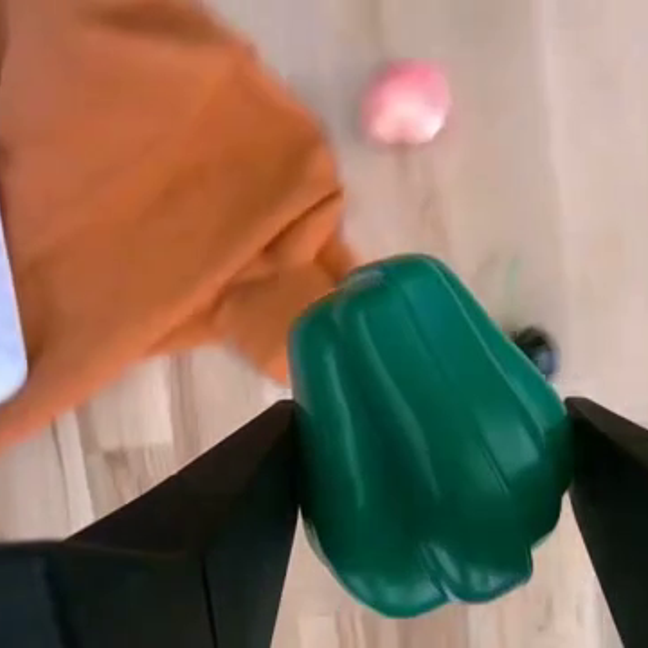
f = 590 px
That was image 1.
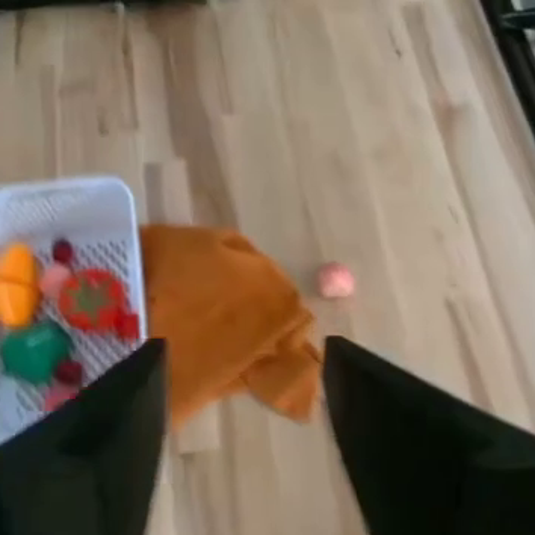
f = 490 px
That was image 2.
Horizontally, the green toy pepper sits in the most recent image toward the left.
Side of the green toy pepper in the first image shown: right.
